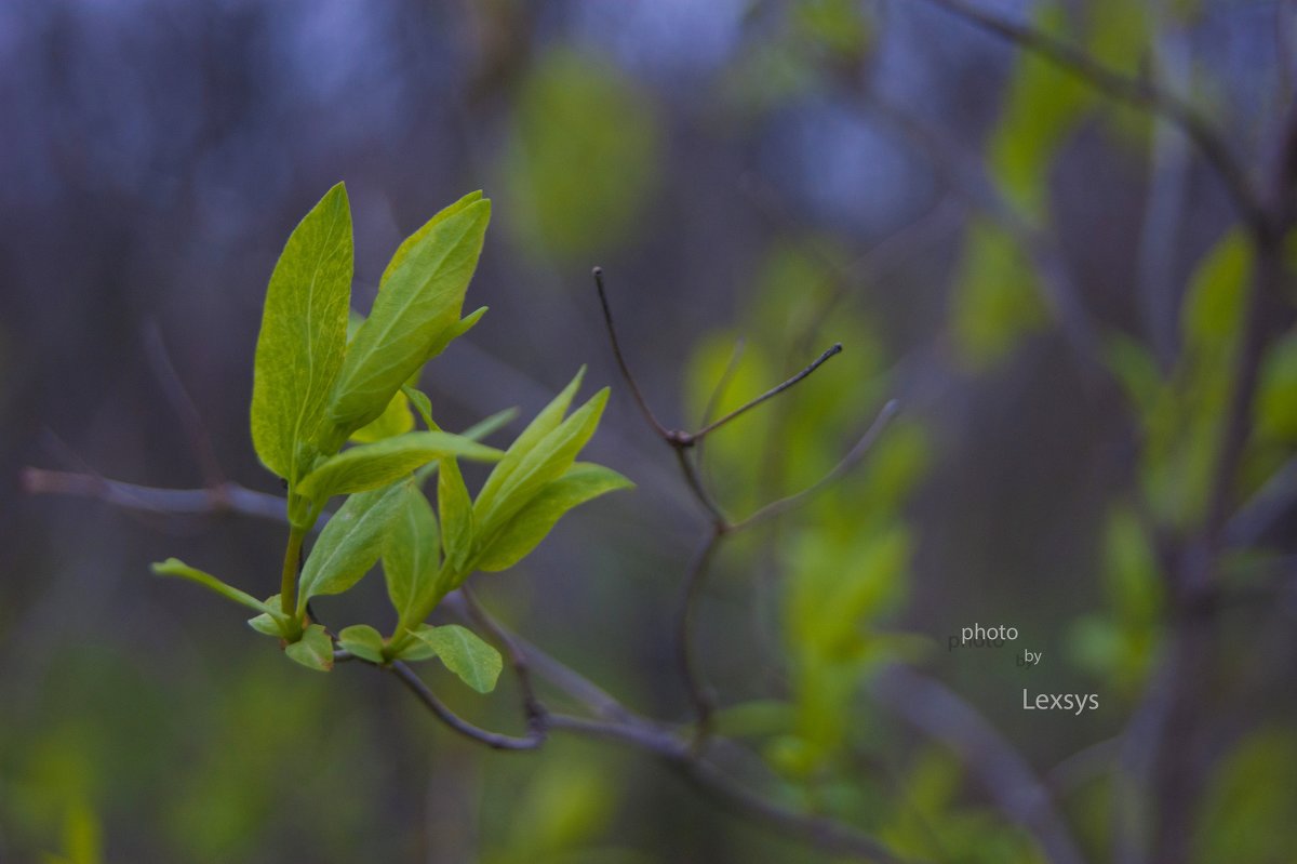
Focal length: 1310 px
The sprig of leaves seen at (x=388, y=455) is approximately two inches in width.
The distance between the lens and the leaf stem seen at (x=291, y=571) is six inches.
